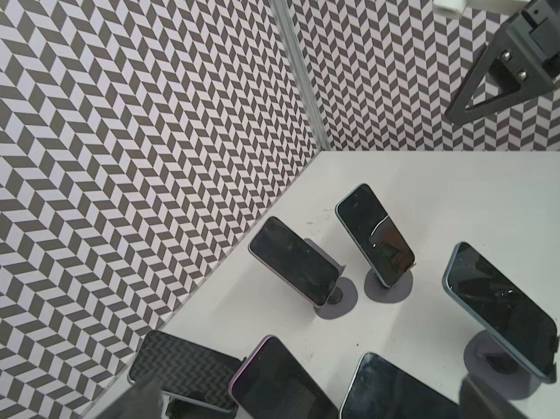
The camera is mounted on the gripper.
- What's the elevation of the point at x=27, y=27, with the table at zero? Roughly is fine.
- Its height is 20 inches.
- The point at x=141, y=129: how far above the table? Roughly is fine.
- It's 13 inches up.
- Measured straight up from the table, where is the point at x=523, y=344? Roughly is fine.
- Its height is 3 inches.
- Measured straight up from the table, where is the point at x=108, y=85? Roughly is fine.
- Its height is 16 inches.
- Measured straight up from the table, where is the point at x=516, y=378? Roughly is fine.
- It's 0 inches up.
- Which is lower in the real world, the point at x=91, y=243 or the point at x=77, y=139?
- The point at x=91, y=243 is lower.
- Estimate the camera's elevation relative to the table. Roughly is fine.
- The camera is at 17 inches.
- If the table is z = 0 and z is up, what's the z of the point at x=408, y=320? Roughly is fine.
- Its height is 0 inches.
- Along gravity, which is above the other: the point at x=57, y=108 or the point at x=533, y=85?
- The point at x=57, y=108 is higher.
